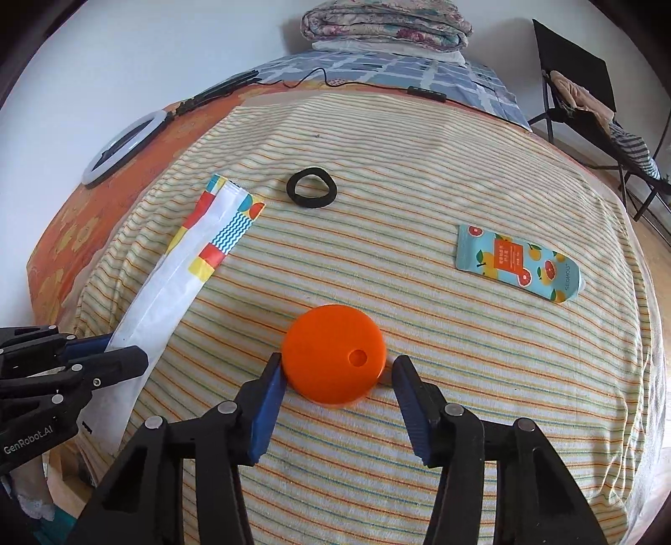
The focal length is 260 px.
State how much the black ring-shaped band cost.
I can't tell its price from the photo.
How wide does the hand have to open to take the orange round lid at (334, 359)? A rough figure will do.
The span of the orange round lid at (334, 359) from edge to edge is 44 mm.
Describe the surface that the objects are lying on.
A striped cloth sheet
How far is the orange round lid at (334, 359) from me, looking through this camera? A rough figure will do.
The z-distance from the camera to the orange round lid at (334, 359) is 104 mm.
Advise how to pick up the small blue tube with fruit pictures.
Grip it gently across its narrow width so the contents aren't squeezed out.
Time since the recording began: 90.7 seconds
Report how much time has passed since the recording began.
90.7 seconds
